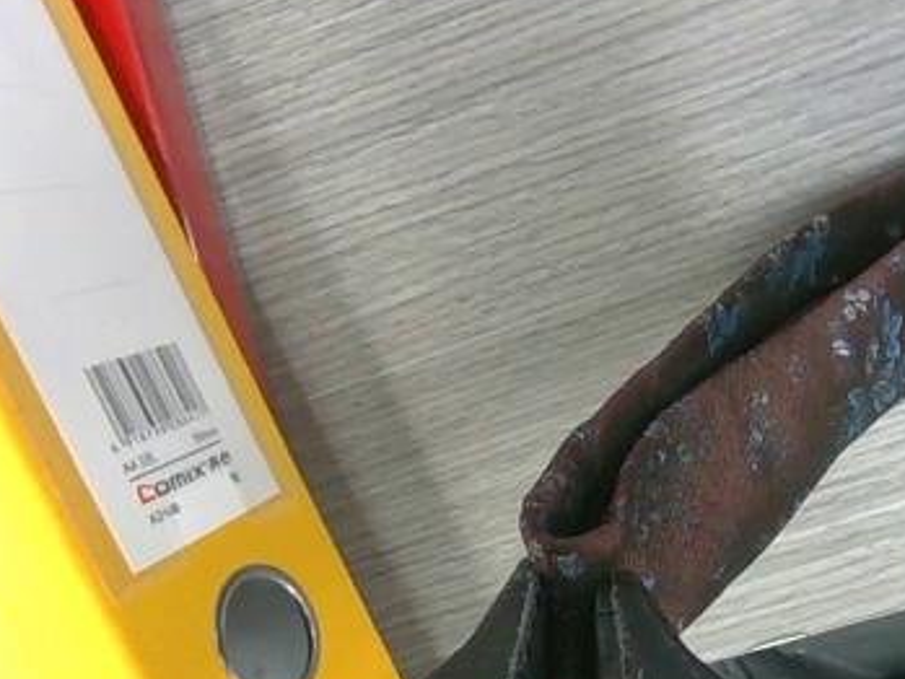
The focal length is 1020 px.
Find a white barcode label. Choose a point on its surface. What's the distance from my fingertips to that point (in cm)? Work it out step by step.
Where the fingertips would meet: at (578, 592), depth ≈ 14.9 cm
White barcode label: at (146, 390), depth ≈ 20.2 cm
Ahead = object depth − fingertip depth = 20.2 − 14.9 = 5.3 cm
Right of the fingertips ≈ -8.7 cm
Down from the fingertips ≈ -3.4 cm
Distance = √(ahead² + right² + down²) = √(5.3² + (-8.7)² + (-3.4)²) = 10.7 cm
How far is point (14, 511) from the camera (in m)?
0.176
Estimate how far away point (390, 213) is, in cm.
25.7
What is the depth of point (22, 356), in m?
0.179
